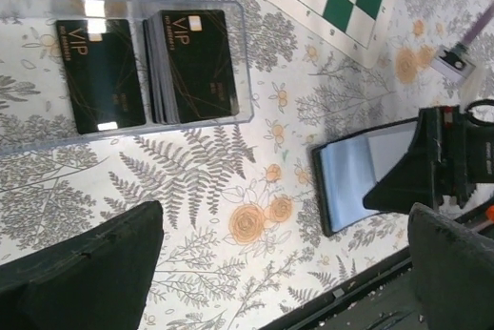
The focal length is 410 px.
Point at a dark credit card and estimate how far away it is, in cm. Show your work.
Pixel: (93, 39)
Opposite edges: (91, 20), (111, 129)
Size in the image = √((111 - 91)² + (129 - 20)²) = 111 px
Actual size ≈ 8.4 cm
Distance from the camera = focal length · actual size / size in the image = 410 · 8.4 / 111 = 31.0 cm
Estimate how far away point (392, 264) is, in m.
0.54
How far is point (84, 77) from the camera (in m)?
0.31
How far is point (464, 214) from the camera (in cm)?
62.8
